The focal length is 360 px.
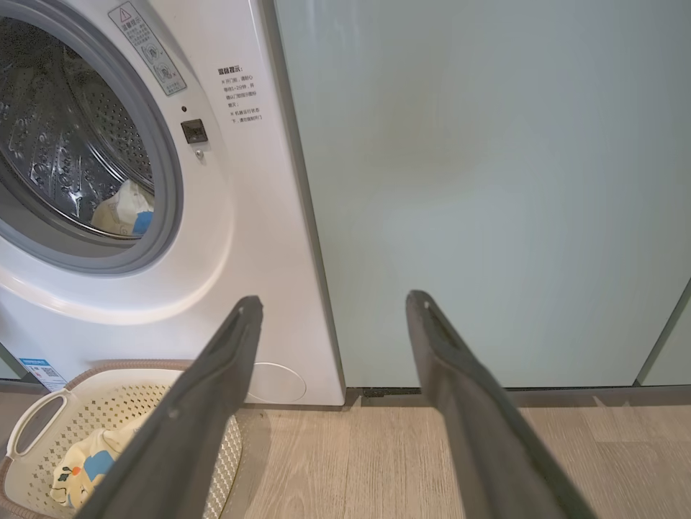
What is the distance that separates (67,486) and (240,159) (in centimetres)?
54.8

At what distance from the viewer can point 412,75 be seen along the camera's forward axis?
0.30m

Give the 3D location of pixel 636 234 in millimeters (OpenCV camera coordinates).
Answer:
(307, -26, 368)

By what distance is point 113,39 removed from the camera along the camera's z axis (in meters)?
0.31

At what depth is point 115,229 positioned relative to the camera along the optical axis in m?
0.60

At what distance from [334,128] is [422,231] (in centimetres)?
14.4

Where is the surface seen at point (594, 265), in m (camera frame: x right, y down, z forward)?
(0.280, 0.007, 0.394)

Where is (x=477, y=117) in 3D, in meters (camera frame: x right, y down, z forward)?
(0.117, -0.126, 0.312)

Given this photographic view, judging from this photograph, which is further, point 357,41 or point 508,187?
point 508,187

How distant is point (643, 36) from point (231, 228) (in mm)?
416

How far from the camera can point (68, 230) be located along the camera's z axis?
1.745 feet

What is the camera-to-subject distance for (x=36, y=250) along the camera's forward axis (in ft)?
1.57

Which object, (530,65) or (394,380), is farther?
(394,380)

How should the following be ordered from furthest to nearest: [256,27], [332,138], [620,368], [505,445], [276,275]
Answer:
[620,368]
[276,275]
[332,138]
[256,27]
[505,445]

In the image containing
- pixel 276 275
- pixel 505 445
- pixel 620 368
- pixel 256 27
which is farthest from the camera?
pixel 620 368

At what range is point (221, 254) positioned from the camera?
0.44m

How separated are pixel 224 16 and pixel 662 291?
0.54 meters

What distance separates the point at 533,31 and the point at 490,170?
116 millimetres

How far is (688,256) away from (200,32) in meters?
0.54

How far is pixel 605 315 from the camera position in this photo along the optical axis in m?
0.43

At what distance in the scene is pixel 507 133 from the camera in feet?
1.05

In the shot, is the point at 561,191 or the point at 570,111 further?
the point at 561,191

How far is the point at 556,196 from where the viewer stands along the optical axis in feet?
1.15
